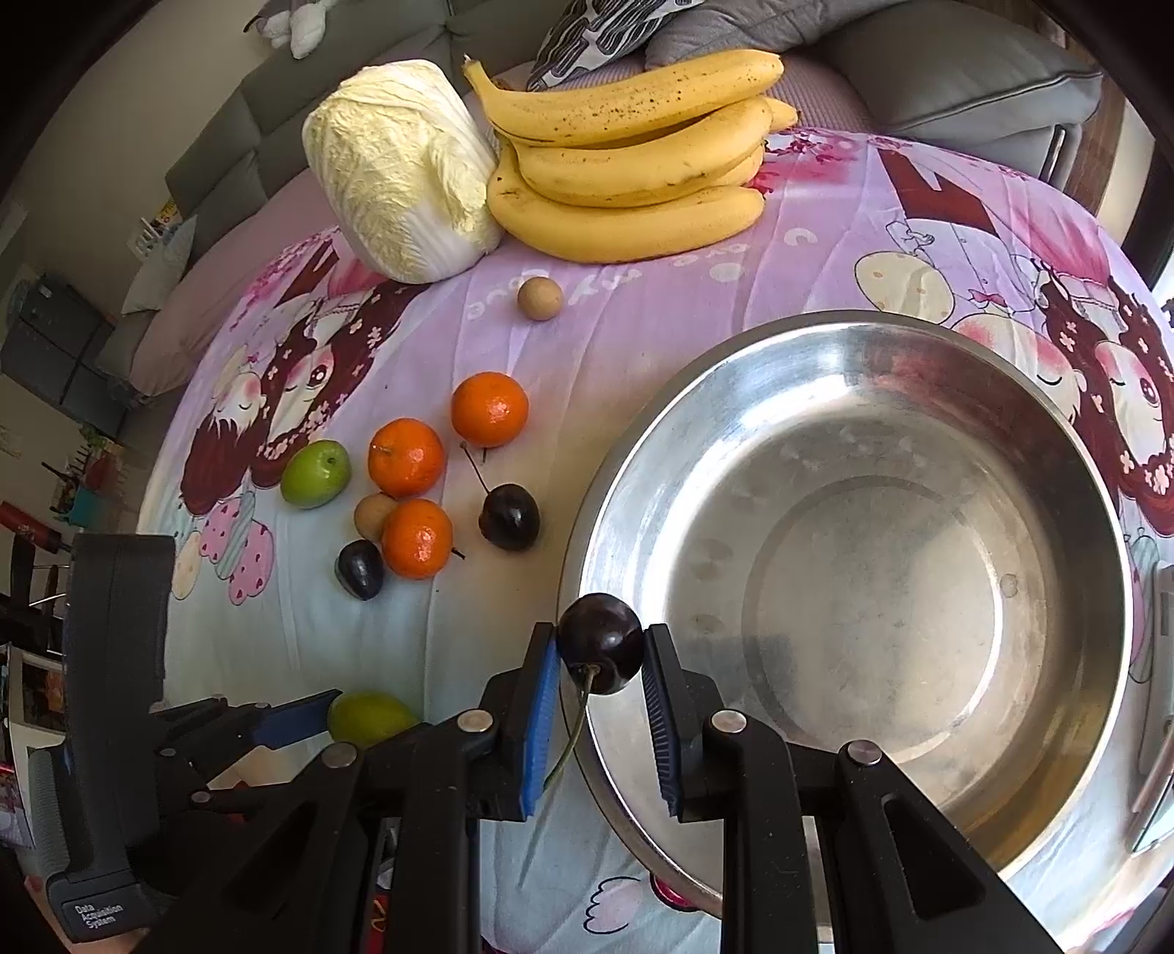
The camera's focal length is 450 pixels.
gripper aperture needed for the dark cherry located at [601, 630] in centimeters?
2.5 cm
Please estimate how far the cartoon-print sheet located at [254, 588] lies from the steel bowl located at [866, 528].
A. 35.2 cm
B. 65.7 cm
A.
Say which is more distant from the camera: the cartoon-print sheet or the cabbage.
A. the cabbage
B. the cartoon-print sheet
B.
